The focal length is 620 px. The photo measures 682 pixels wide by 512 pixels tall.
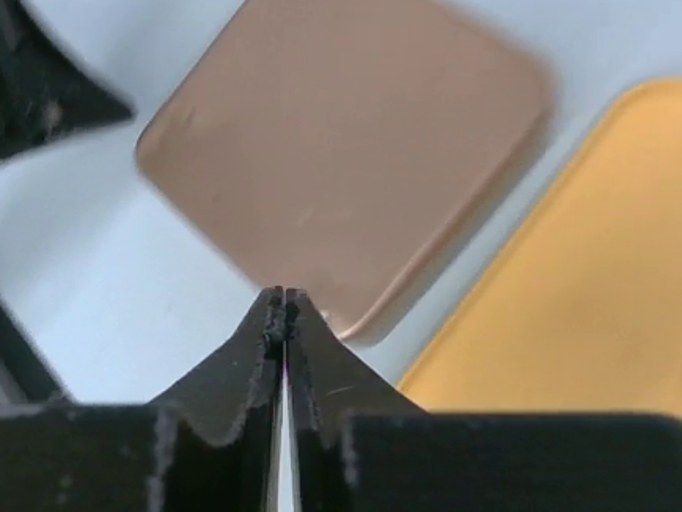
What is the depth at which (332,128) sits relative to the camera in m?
0.333

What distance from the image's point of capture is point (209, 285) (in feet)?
1.341

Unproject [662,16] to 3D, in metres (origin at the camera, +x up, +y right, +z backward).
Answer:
(0.141, 0.188, -0.369)

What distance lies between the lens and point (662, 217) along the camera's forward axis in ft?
1.142

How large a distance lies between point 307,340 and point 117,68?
1.394 feet

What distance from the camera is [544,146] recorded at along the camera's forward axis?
1.217ft

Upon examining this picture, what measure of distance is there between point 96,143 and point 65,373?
6.78 inches

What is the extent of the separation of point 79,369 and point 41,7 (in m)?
0.311

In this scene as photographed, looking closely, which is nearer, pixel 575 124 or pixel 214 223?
pixel 214 223

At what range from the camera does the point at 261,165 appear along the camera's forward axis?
13.39 inches

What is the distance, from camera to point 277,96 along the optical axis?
1.131 feet

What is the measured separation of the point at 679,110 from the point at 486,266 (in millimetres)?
138

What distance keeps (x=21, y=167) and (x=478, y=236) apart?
0.355 metres

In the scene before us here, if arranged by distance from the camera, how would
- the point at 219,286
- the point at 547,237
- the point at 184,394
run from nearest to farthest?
the point at 184,394 < the point at 547,237 < the point at 219,286

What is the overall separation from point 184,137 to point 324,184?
3.69 inches

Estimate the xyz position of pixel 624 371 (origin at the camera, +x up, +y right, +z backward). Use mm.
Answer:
(-61, 149, -338)

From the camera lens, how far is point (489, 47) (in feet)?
1.051

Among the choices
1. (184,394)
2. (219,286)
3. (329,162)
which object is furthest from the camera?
(219,286)

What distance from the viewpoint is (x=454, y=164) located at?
31.3 cm

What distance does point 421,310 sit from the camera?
370 mm

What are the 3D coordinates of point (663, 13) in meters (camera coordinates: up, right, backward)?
(0.143, 0.189, -0.369)

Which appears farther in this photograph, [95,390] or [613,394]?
[95,390]

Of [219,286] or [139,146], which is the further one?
[219,286]
